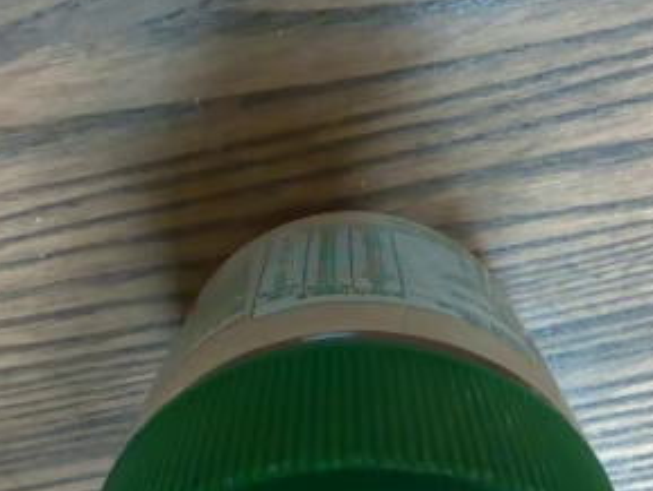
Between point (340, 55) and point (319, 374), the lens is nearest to point (319, 374).
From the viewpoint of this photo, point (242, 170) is 5 inches away.
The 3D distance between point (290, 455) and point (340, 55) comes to 3 inches.
